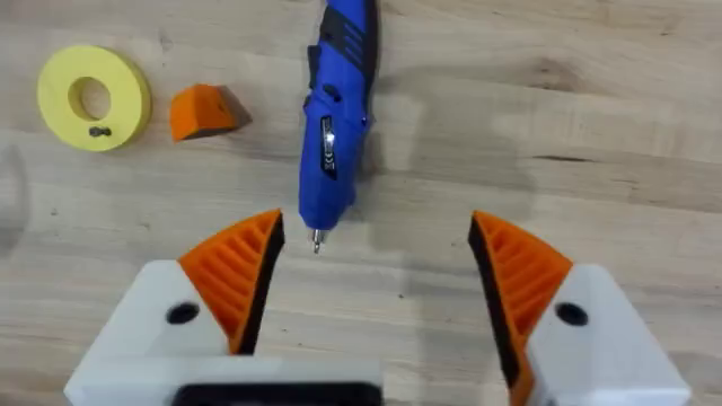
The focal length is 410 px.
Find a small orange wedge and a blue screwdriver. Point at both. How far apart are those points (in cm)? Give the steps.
Small orange wedge: pixel (203, 113), depth ≈ 30.0 cm
Blue screwdriver: pixel (336, 124), depth ≈ 32.7 cm
Gap across the image ≈ 9.5 cm
Depth gap = 32.7 - 30.0 = 2.7 cm
Straight-line distance = sqrt(gap across the image^2 + depth gap^2) = sqrt(9.5^2 + 2.7^2) = 9.9 cm
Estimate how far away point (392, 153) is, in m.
0.373
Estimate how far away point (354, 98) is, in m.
0.328
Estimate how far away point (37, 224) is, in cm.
38.8
